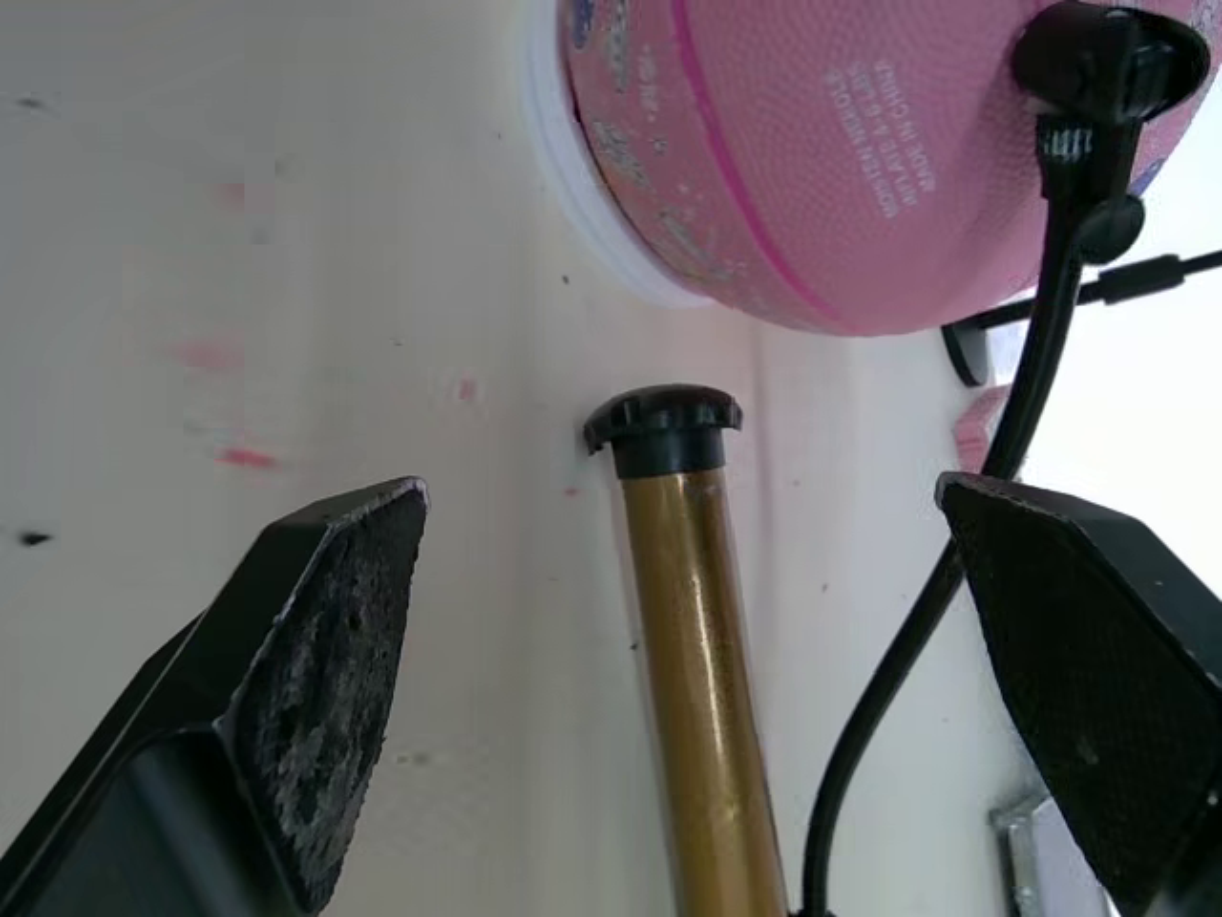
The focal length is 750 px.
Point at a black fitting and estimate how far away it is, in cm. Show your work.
Position in the image: (659, 428)
Opposite edges: (585, 439), (741, 420)
Size in pixels = sqrt((741 - 585)^2 + (439 - 420)^2) = 157 px
Actual size: about 4.6 cm
Depth = focal length * actual size / size in pixels = 750 * 4.6 / 157 = 22.0 cm
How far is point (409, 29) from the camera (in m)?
0.199
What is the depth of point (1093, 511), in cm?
7.6
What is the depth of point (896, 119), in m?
0.164
